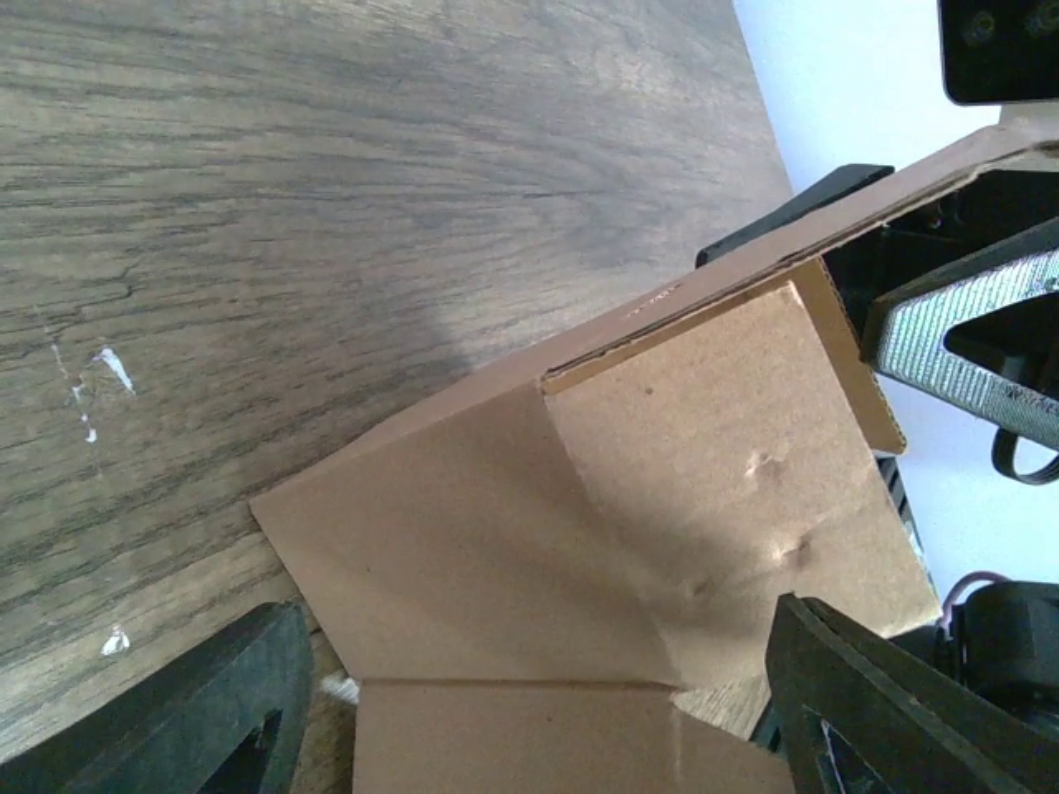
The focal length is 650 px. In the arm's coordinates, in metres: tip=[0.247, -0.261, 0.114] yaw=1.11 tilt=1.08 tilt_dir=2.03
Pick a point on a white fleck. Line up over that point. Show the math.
White fleck: pixel (116, 644)
Spot straight below the gripper: (226, 638)
Offset right in the picture ≈ -0.025 m
Offset up in the picture ≈ -0.001 m
Picture right, in the arm's axes = (cos(yaw), sin(yaw)) = (cos(1.11), sin(1.11)) = (0.445, 0.896)
Picture up, in the arm's axes = (-sin(yaw), cos(yaw)) = (-0.896, 0.445)
Move = offset right × picture right + offset up × picture up = -0.025 × (0.445, 0.896) + (-0.001) × (-0.896, 0.445) = (-0.010, -0.023) m
Goal = tip + move = (0.247, -0.261) + (-0.010, -0.023) = (0.237, -0.284) m
Distance to move = √((-0.010)² + (-0.023)²) = 0.025 m
Already lined up (within 0.02 m)? 0.025 ≥ 0.02, so no
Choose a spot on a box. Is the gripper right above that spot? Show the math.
Box: pixel (565, 541)
Spot straight below the gripper: (226, 638)
Offset right in the picture ≈ 0.026 m
Offset up in the picture ≈ 0.018 m
Picture right, in the arm's axes = (cos(yaw), sin(yaw)) = (cos(1.11), sin(1.11)) = (0.445, 0.896)
Picture up, in the arm's axes = (-sin(yaw), cos(yaw)) = (-0.896, 0.445)
Move = offset right × picture right + offset up × picture up = 0.026 × (0.445, 0.896) + 0.018 × (-0.896, 0.445) = (-0.005, 0.031) m
Goal = tip + move = (0.247, -0.261) + (-0.005, 0.031) = (0.242, -0.230) m
Distance to move = √((-0.005)² + 0.031²) = 0.031 m
Lined up (within 0.02 m)? 0.031 ≥ 0.02, so no
